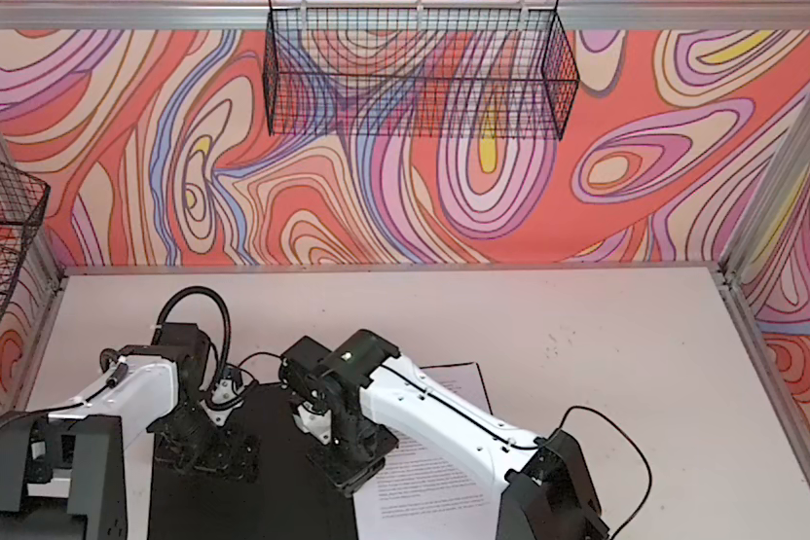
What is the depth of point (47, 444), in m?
0.56
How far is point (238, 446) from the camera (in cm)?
89.8
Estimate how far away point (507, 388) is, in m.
1.07
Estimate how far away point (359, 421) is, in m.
0.79
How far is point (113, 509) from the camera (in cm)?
54.2
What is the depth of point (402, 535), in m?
0.92
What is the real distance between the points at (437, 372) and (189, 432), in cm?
41.1
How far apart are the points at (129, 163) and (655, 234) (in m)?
0.89
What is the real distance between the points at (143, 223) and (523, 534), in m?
0.85
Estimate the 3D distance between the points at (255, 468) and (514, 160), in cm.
62.5
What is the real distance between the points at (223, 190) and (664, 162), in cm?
70.8
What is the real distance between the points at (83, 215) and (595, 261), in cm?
88.8
